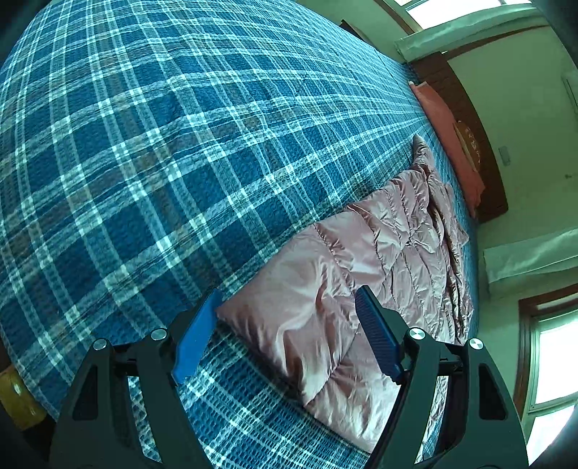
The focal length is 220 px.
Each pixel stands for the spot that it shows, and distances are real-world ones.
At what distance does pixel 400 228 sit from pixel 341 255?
4.63 inches

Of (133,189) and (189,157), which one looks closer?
(133,189)

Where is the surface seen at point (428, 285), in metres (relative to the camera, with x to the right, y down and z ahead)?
(0.197, 0.072, 0.266)

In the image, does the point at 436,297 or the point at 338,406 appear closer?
the point at 338,406

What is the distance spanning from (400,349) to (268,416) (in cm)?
10.4

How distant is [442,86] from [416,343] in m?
2.043

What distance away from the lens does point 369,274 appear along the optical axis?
0.186 meters

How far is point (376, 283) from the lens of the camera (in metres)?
0.191

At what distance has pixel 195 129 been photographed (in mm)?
129

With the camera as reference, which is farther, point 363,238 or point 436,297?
point 436,297

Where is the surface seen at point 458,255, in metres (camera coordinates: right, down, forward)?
(0.364, 0.044, 0.377)

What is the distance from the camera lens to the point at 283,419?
11.4cm

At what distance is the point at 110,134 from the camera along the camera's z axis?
9.1 cm

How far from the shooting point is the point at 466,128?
1.068m

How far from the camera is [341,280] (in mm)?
160

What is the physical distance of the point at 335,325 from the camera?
5.55 inches

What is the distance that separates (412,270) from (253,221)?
0.208 m
